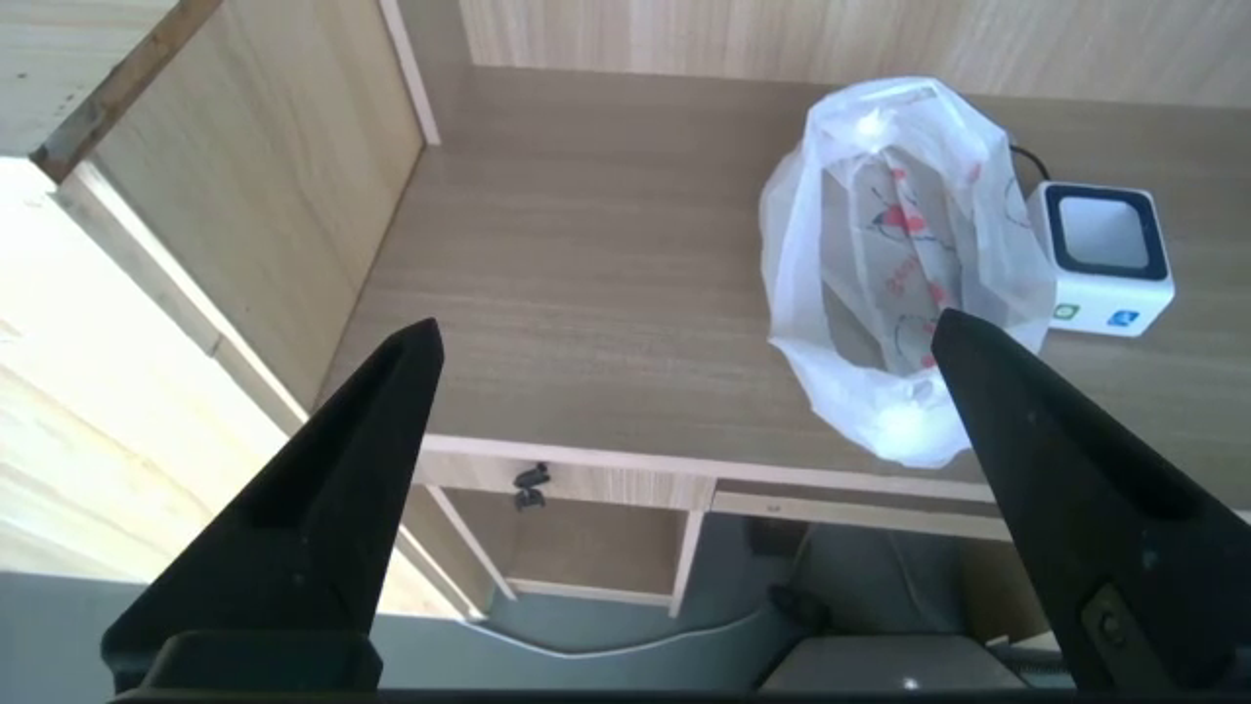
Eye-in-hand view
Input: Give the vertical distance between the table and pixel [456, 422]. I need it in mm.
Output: 0 mm.
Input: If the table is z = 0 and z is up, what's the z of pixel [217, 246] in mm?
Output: 156 mm.
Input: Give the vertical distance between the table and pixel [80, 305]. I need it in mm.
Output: 156 mm.
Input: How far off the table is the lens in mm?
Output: 439 mm.
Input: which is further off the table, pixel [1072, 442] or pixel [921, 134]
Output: Pixel [1072, 442].
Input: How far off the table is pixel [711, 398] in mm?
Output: 0 mm.
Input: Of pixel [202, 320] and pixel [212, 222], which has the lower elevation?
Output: Pixel [202, 320].
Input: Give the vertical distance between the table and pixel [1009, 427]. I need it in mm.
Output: 346 mm.
